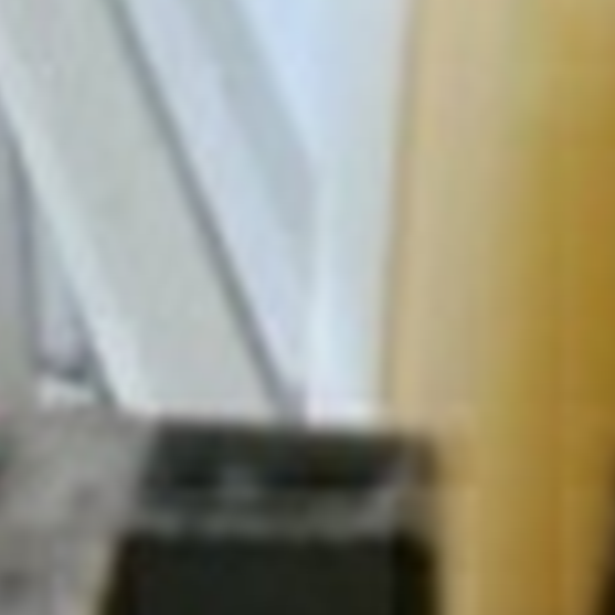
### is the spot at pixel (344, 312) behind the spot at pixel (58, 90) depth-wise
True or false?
false

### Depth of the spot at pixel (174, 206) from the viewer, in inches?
The depth of the spot at pixel (174, 206) is 5in.

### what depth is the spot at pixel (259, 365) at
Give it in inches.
The depth at the spot at pixel (259, 365) is 5in.

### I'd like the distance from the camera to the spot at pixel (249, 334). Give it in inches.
From the lens, the spot at pixel (249, 334) is about 5in away.

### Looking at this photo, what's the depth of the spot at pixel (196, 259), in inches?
The spot at pixel (196, 259) lies at roughly 5in from the camera.

